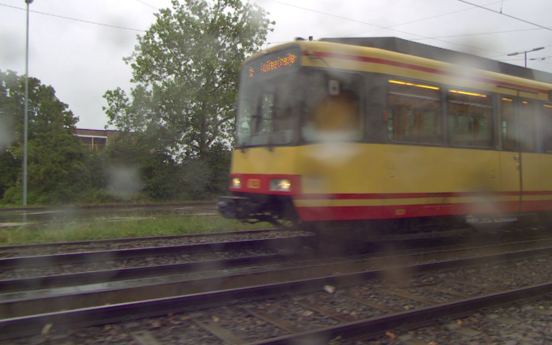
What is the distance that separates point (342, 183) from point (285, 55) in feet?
8.87

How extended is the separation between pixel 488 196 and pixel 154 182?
19.9 m

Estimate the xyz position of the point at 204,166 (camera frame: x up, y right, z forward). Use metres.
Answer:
(0.37, -4.43, 28.49)

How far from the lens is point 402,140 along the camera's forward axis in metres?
8.57

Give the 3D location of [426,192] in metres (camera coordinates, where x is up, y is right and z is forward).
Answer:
(-0.35, 2.74, 8.92)

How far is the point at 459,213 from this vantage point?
9.94 meters

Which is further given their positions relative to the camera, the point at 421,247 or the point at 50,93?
the point at 50,93

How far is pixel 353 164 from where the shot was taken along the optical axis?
8.09m

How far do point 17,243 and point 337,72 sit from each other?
244 inches

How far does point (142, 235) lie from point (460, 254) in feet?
18.6

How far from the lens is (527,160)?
11.0 meters

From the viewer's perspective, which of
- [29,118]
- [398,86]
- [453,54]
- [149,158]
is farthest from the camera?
[29,118]

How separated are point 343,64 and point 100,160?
21.0 metres

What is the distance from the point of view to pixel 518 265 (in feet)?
25.8

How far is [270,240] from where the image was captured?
30.0 ft

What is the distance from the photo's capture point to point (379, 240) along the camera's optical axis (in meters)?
8.80

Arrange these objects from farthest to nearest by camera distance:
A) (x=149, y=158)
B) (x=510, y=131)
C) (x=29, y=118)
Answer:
(x=29, y=118) > (x=149, y=158) > (x=510, y=131)

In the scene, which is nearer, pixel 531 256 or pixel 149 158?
pixel 531 256

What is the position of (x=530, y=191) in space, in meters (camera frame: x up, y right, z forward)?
(-0.39, 5.62, 11.09)

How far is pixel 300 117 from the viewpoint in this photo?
10.3 m

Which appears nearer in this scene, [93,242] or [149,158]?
[93,242]

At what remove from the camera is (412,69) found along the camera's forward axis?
873cm

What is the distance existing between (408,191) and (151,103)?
2202 cm
